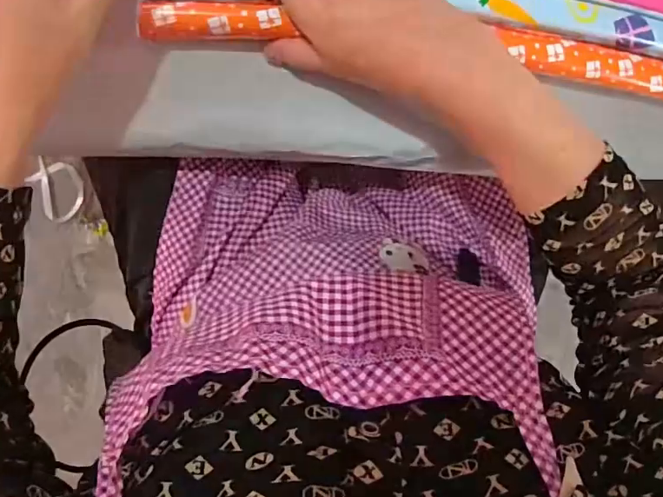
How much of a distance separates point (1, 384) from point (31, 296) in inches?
26.31

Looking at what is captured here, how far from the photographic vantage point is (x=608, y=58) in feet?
1.096

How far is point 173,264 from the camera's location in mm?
425

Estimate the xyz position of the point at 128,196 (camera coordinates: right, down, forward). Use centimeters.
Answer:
(-17.1, -4.3, 42.8)

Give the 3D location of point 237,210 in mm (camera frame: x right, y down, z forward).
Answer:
(-78, -32, 444)

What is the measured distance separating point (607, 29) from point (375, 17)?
0.618 ft

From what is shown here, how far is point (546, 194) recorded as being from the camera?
295 mm

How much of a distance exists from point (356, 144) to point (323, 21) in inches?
4.20

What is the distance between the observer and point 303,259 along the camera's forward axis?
0.413m

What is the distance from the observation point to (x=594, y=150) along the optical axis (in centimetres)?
28.4

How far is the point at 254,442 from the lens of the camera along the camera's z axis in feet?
0.761

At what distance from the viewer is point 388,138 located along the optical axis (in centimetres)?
36.3

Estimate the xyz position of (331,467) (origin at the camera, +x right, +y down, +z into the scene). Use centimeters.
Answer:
(0.1, 9.2, 21.2)

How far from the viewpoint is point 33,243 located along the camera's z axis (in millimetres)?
839

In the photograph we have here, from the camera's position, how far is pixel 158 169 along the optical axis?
419 millimetres

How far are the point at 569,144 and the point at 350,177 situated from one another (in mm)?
280

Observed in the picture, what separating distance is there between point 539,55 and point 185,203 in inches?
11.58

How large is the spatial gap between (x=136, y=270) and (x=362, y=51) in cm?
28.4
